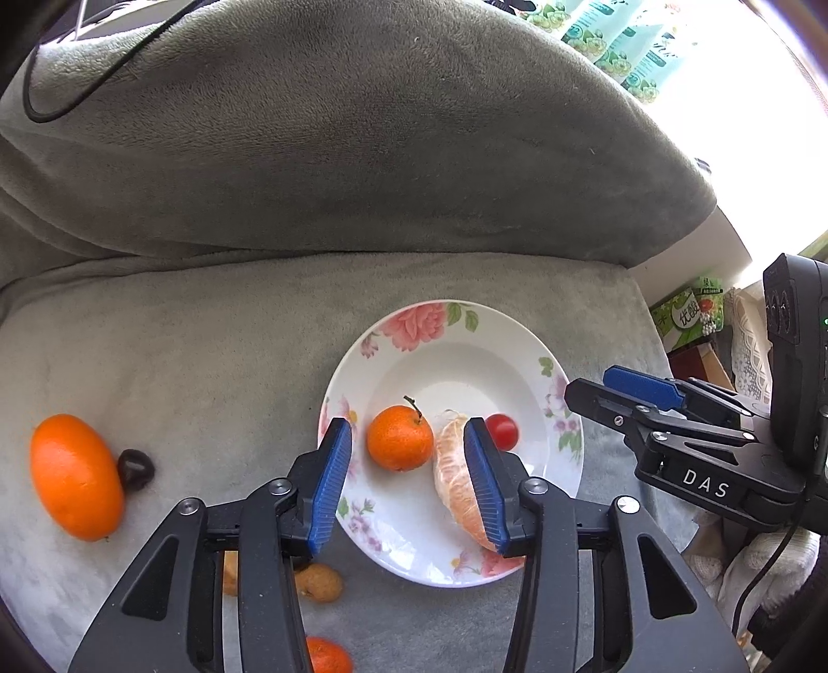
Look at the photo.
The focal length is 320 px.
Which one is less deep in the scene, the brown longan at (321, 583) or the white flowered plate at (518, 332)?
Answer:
the brown longan
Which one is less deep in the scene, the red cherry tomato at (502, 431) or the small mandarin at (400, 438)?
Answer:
the small mandarin
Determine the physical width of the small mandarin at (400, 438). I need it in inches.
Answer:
1.4in
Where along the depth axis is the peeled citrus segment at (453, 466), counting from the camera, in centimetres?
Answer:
16.6cm
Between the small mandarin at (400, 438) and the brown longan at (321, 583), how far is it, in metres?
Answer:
0.093m
